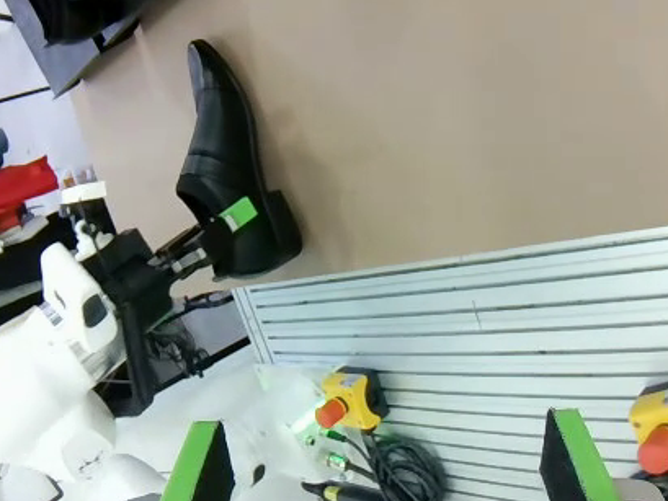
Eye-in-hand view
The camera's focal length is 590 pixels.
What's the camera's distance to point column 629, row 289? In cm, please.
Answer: 55.5
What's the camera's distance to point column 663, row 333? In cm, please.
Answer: 54.1
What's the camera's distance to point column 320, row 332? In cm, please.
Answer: 94.3
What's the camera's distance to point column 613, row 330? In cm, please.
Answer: 58.3
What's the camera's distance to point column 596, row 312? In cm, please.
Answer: 59.1
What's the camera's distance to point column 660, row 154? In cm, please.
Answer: 36.6
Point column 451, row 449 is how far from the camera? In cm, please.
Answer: 83.2
